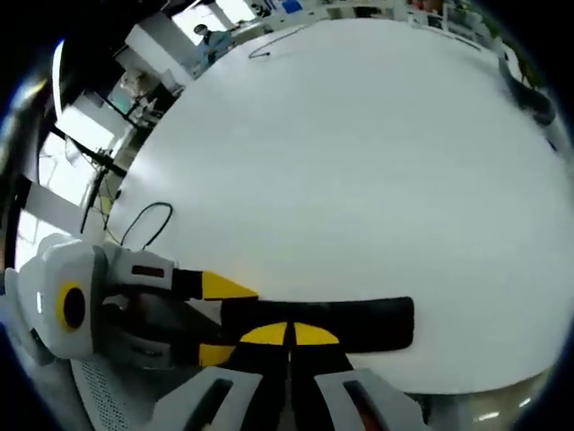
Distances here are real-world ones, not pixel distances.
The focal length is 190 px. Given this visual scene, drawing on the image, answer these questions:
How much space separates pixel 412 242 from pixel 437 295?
47mm

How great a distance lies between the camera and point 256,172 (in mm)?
207

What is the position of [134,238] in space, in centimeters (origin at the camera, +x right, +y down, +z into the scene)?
(-31.5, 1.3, 29.6)

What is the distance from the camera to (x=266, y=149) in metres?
0.215

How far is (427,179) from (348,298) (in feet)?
0.414

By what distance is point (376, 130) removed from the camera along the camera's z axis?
0.549 ft

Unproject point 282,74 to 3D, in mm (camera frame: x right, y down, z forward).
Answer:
(-13, -316, 285)

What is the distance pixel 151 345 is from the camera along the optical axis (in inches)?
3.67

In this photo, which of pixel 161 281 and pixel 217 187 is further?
pixel 217 187

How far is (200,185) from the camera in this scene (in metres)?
0.245

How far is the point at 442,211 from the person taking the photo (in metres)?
0.120

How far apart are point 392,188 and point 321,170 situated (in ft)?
0.229

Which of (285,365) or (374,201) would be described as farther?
(374,201)

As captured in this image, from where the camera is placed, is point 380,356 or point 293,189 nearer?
point 380,356

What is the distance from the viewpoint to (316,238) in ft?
0.515

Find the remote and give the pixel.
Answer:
(359,323)

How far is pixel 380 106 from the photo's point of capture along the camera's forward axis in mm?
176
